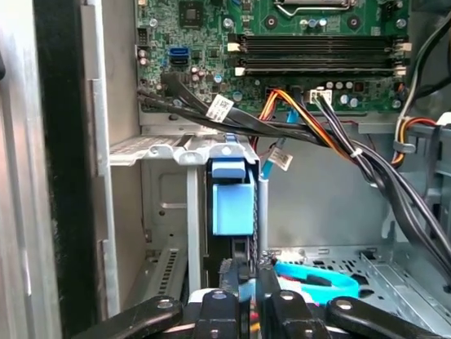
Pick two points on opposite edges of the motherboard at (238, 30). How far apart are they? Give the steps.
Actual span ≈ 24.2 cm
Edges: (137, 30), (407, 30)
Apparent span = 407 - 137 = 270 px
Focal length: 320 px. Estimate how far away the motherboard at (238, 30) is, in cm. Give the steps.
Depth = focal length × actual span / apparent span = 320 × 24.2 / 270 = 28.7 cm
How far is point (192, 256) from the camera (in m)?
0.17
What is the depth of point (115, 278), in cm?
15.8
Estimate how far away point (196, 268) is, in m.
0.17
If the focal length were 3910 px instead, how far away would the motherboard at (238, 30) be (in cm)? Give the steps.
Depth = focal length × actual span / apparent span = 3910 × 24.2 / 270 = 350.5 cm
